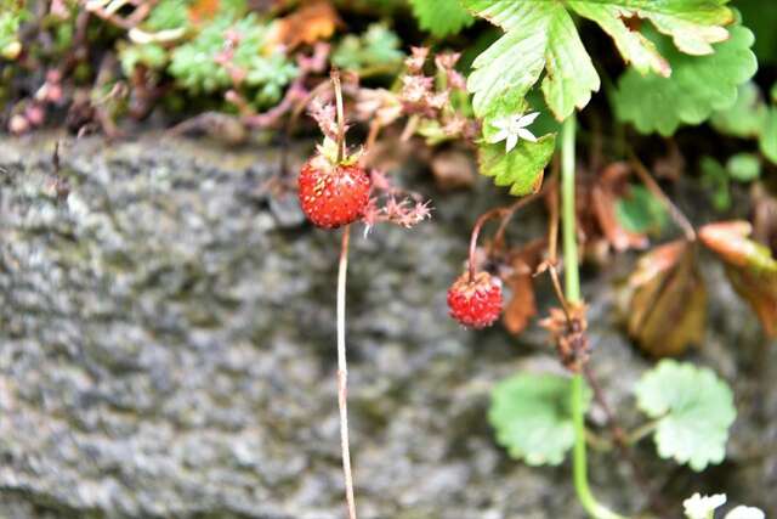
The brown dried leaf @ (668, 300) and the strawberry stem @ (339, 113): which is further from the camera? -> Looks like the brown dried leaf.
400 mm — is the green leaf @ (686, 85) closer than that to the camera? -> yep
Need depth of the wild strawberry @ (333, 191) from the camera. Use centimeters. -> 21.8 cm.
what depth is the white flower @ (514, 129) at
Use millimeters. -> Maybe 224 mm.
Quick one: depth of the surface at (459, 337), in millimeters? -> Looks like 278 mm.
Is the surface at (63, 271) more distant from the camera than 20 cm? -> yep
